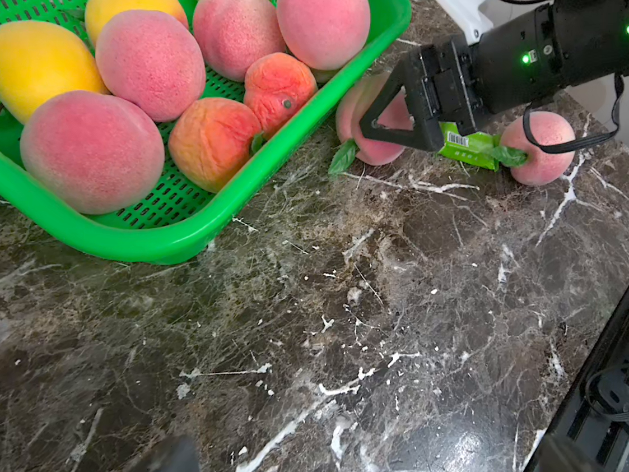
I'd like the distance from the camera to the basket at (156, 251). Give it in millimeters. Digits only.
221
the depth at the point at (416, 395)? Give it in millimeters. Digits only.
298
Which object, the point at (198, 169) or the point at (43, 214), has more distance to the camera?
point at (198, 169)
